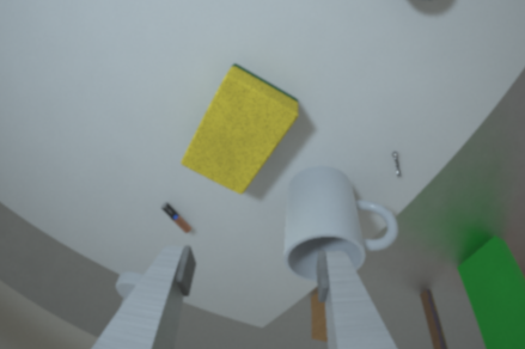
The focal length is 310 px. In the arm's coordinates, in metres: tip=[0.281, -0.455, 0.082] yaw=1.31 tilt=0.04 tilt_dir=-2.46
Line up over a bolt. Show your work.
Bolt: pixel (396, 163)
Where the gripper would land: (281, 76)
Offset right in the picture ≈ 0.110 m
Offset up in the picture ≈ -0.080 m
Picture right, in the arm's axes = (cos(yaw), sin(yaw)) = (cos(1.31), sin(1.31)) = (0.258, 0.966)
Picture up, in the arm's axes = (-sin(yaw), cos(yaw)) = (-0.966, 0.258)
Move = offset right × picture right + offset up × picture up = 0.110 × (0.258, 0.966) + (-0.080) × (-0.966, 0.258) = (0.106, 0.086) m
Goal = tip + move = (0.281, -0.455) + (0.106, 0.086) = (0.387, -0.369) m
Distance to move = √(0.106² + 0.086²) = 0.136 m
Lined up before moving (within 0.02 m)? 0.136 ≥ 0.02, so no
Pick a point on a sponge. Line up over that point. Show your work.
Sponge: pixel (240, 129)
Where the gripper would land: (281, 76)
Offset right in the picture ≈ -0.030 m
Offset up in the picture ≈ -0.035 m
Picture right, in the arm's axes = (cos(yaw), sin(yaw)) = (cos(1.31), sin(1.31)) = (0.258, 0.966)
Picture up, in the arm's axes = (-sin(yaw), cos(yaw)) = (-0.966, 0.258)
Move = offset right × picture right + offset up × picture up = -0.030 × (0.258, 0.966) + (-0.035) × (-0.966, 0.258) = (0.026, -0.038) m
Goal = tip + move = (0.281, -0.455) + (0.026, -0.038) = (0.307, -0.493) m
Distance to move = √(0.026² + (-0.038)²) = 0.046 m
Lined up before moving (within 0.02 m)? 0.046 ≥ 0.02, so no
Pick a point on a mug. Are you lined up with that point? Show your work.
Mug: pixel (328, 215)
Where the gripper would land: (281, 76)
Offset right in the picture ≈ 0.040 m
Offset up in the picture ≈ -0.089 m
Picture right, in the arm's axes = (cos(yaw), sin(yaw)) = (cos(1.31), sin(1.31)) = (0.258, 0.966)
Picture up, in the arm's axes = (-sin(yaw), cos(yaw)) = (-0.966, 0.258)
Move = offset right × picture right + offset up × picture up = 0.040 × (0.258, 0.966) + (-0.089) × (-0.966, 0.258) = (0.096, 0.016) m
Goal = tip + move = (0.281, -0.455) + (0.096, 0.016) = (0.377, -0.439) m
Distance to move = √(0.096² + 0.016²) = 0.097 m
Lined up (within 0.02 m)? 0.097 ≥ 0.02, so no
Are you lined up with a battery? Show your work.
Battery: pixel (176, 218)
Where the gripper would land: (281, 76)
Offset right in the picture ≈ -0.118 m
Offset up in the picture ≈ -0.162 m
Picture right, in the arm's axes = (cos(yaw), sin(yaw)) = (cos(1.31), sin(1.31)) = (0.258, 0.966)
Picture up, in the arm's axes = (-sin(yaw), cos(yaw)) = (-0.966, 0.258)
Move = offset right × picture right + offset up × picture up = -0.118 × (0.258, 0.966) + (-0.162) × (-0.966, 0.258) = (0.126, -0.156) m
Goal = tip + move = (0.281, -0.455) + (0.126, -0.156) = (0.407, -0.611) m
Distance to move = √(0.126² + (-0.156)²) = 0.201 m
Lined up (within 0.02 m)? 0.201 ≥ 0.02, so no
